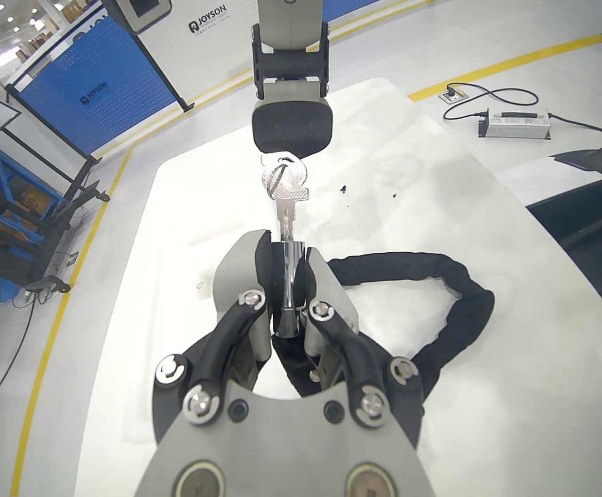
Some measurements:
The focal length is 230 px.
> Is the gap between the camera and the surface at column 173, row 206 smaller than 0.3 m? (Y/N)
N
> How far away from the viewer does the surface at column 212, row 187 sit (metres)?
0.458
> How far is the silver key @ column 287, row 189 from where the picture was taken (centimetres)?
11.7
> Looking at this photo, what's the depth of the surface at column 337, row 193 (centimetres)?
34.7
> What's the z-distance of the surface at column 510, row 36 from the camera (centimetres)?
132.0
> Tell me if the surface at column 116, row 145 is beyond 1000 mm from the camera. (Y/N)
Y
